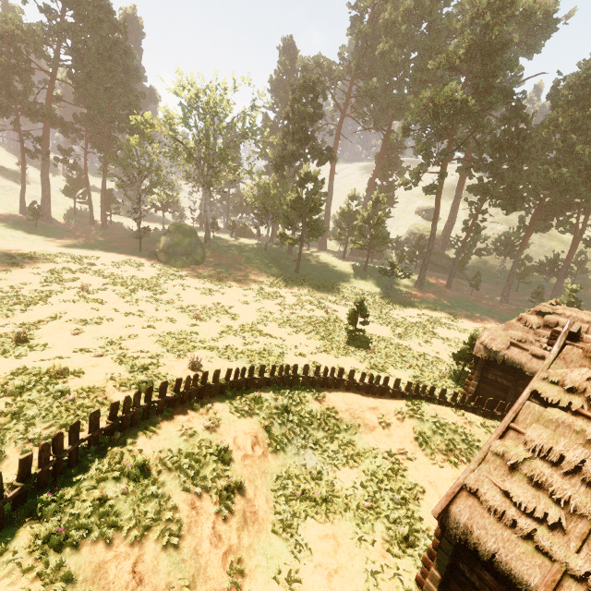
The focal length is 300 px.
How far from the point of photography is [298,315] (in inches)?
1066

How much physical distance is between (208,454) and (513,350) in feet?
51.5

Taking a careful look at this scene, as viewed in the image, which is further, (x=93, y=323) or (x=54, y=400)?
(x=93, y=323)

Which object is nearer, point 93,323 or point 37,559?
point 37,559

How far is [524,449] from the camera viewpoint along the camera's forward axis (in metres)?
7.39

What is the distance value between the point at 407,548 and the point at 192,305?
21.5 meters

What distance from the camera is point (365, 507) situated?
35.2 ft

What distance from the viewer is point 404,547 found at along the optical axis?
9.58 meters

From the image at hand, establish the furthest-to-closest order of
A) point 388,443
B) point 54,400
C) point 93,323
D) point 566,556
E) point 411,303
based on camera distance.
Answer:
point 411,303 → point 93,323 → point 388,443 → point 54,400 → point 566,556

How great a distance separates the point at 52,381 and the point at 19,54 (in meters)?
53.7

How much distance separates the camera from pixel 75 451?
790 centimetres

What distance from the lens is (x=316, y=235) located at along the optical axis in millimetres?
41000

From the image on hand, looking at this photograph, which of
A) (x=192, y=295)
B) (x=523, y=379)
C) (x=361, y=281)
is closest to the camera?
(x=523, y=379)

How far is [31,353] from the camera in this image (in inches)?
551

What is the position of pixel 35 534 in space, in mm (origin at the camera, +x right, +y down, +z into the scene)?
(-5457, 5011, 6203)

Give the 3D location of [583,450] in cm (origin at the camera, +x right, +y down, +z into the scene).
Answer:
(665, 358, 684)

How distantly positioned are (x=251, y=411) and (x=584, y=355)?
1163cm

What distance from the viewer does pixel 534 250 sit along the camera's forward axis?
205 ft

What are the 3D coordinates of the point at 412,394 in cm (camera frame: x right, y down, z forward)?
(628, 534, 1588)

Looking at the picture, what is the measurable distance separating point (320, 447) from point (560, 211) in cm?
4891

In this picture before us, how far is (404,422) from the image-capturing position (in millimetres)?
14797

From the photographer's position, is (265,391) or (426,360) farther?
(426,360)

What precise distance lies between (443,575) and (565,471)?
4073 mm
